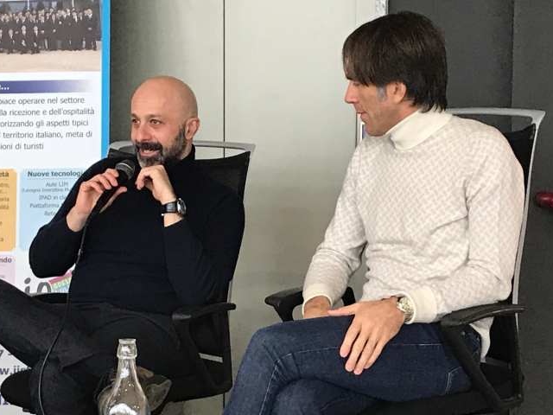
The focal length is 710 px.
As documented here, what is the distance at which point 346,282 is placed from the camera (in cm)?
190

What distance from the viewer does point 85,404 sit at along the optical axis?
167 centimetres

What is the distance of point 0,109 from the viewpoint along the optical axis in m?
2.81

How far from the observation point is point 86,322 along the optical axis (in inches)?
75.5

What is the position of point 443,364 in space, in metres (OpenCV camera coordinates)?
(0.36, 0.34, 1.53)

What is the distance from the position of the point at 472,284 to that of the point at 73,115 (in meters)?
1.80

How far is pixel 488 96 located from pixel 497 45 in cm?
19

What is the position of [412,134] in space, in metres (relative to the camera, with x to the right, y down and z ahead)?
(0.34, -0.18, 1.78)

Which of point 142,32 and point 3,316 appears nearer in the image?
point 3,316

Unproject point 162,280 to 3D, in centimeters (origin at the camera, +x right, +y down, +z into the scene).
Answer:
(-32, 20, 200)

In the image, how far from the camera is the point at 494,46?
104 inches

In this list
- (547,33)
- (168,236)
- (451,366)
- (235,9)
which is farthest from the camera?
(235,9)

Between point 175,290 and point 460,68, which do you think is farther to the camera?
point 460,68

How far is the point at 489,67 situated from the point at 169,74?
50.2 inches

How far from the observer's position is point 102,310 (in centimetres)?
195

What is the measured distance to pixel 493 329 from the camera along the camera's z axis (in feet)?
5.89

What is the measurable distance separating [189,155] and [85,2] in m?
0.97

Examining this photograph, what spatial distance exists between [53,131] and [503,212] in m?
1.85

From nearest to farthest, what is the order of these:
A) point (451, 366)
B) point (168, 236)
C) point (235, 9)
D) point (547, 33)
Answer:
1. point (451, 366)
2. point (168, 236)
3. point (547, 33)
4. point (235, 9)

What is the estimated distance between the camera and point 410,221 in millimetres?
1725

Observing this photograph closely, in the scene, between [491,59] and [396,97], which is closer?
[396,97]

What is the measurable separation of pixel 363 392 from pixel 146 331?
24.9 inches

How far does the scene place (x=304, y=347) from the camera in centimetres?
142
